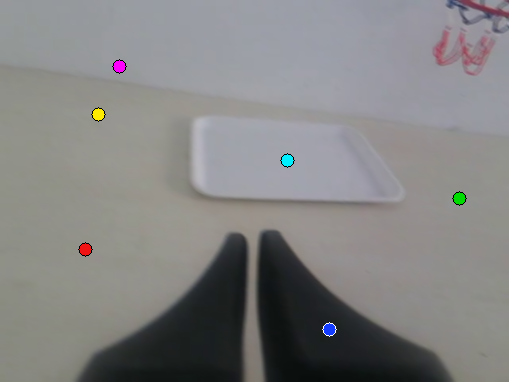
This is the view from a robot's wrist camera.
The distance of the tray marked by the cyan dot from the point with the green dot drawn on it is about 8.8 inches.
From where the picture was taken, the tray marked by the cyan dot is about 20.7 inches away.
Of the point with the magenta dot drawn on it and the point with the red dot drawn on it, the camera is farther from the point with the magenta dot drawn on it.
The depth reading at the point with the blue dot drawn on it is 2.6 inches.
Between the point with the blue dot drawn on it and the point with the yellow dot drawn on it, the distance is 21.7 inches.
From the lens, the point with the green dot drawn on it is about 19.9 inches away.
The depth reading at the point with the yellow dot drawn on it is 21.9 inches.
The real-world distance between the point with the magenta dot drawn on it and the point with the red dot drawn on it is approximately 15.1 inches.
